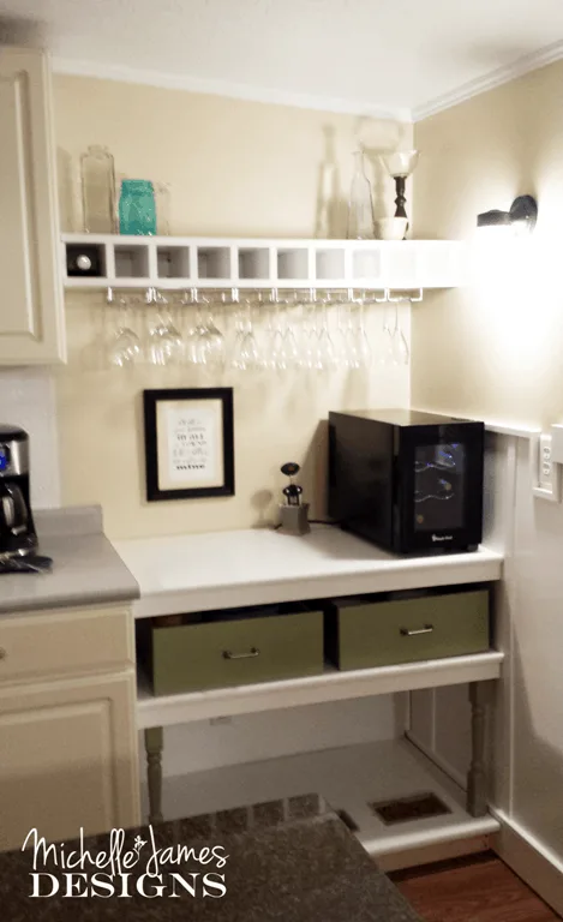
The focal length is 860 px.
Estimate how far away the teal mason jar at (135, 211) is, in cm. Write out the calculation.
Edges: (137, 179), (137, 236)
Physical size ~ 16.0 cm
Apparent size = 236 - 179 = 57 px
Distance = focal length * physical size / apparent size = 860 * 16.0 / 57 = 241.4 cm
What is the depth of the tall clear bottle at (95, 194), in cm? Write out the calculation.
Edges: (96, 145), (100, 233)
Physical size ~ 25.7 cm
Apparent size = sqrt((100 - 96)**2 + (233 - 145)**2) = 88 px
Distance = focal length * physical size / apparent size = 860 * 25.7 / 88 = 251.2 cm
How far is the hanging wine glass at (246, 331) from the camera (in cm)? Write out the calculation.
Edges: (246, 300), (246, 370)
Physical size ~ 22.3 cm
Apparent size = 370 - 300 = 70 px
Distance = focal length * physical size / apparent size = 860 * 22.3 / 70 = 274.0 cm
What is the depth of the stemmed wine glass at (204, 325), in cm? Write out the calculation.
Edges: (201, 291), (204, 366)
Physical size ~ 23.5 cm
Apparent size = sqrt((204 - 201)**2 + (366 - 291)**2) = 75 px
Distance = focal length * physical size / apparent size = 860 * 23.5 / 75 = 269.5 cm
